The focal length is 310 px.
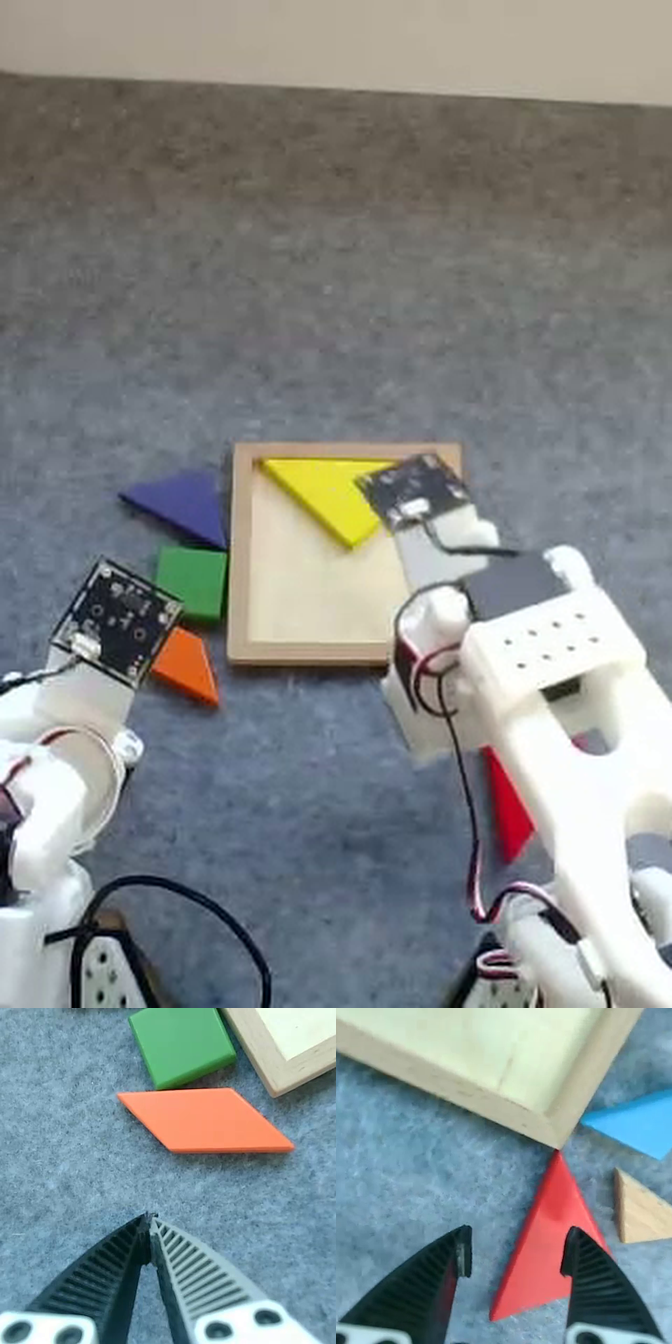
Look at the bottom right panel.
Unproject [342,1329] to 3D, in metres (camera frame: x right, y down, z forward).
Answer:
(-0.036, 0.034, 0.070)

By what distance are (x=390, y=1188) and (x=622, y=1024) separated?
104mm

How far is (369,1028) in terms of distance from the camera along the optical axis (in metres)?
0.103

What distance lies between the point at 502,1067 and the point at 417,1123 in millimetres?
39

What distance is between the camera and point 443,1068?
108mm

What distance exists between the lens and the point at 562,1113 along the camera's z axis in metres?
0.111

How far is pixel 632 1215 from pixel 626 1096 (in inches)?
1.87

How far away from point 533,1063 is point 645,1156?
5.8cm

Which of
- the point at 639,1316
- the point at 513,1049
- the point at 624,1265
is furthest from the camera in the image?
the point at 624,1265

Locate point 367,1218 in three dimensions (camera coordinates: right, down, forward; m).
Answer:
(-0.060, 0.019, 0.138)

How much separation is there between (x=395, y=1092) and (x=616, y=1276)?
9.7 cm

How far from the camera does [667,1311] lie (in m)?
0.163

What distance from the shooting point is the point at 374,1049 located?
0.339 feet

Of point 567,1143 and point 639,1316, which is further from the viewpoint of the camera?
point 567,1143

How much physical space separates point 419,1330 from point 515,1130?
0.070 metres

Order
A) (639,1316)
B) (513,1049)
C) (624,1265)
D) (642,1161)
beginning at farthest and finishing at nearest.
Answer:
(624,1265), (642,1161), (513,1049), (639,1316)

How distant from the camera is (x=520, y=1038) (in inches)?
4.19

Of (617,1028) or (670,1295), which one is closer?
(617,1028)

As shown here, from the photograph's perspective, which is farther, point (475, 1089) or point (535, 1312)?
point (535, 1312)

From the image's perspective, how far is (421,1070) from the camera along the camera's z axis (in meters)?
0.106

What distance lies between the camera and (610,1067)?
4.44 inches

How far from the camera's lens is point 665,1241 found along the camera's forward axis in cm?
14.4

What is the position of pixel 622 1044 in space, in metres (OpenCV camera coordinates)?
(0.038, -0.042, 0.103)
